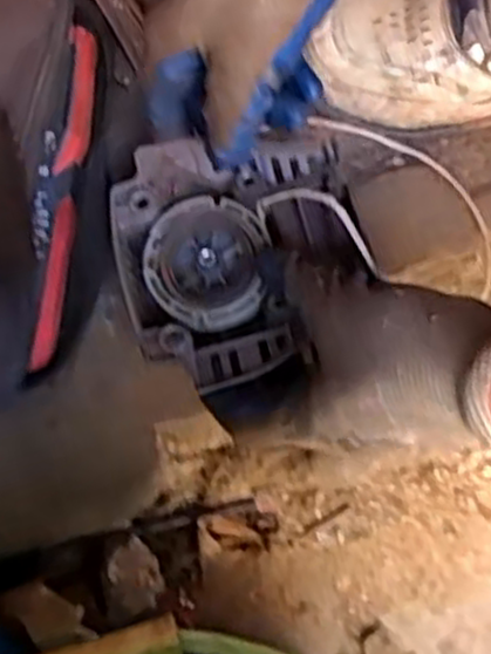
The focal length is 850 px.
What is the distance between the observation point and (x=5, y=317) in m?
0.406

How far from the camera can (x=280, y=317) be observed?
41.8cm

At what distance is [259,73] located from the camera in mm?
356

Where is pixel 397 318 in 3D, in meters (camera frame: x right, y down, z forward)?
(0.061, -0.005, 0.349)

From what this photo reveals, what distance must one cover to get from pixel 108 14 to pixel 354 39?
0.490 ft

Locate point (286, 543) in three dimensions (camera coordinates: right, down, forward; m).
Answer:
(0.023, 0.119, 0.510)

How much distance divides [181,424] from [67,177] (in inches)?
5.66

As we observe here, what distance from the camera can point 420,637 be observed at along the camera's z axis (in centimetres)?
51.2

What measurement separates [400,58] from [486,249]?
0.386ft

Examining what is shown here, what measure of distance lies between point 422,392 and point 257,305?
4.33 inches

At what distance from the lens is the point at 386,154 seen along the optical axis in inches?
19.54

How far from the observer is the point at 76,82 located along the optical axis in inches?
17.37

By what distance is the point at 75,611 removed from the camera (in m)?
0.464

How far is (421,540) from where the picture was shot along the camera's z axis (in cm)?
51.9

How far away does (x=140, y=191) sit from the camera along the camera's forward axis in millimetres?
432

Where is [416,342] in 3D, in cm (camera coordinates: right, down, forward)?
(6.7, 0.5, 34.4)
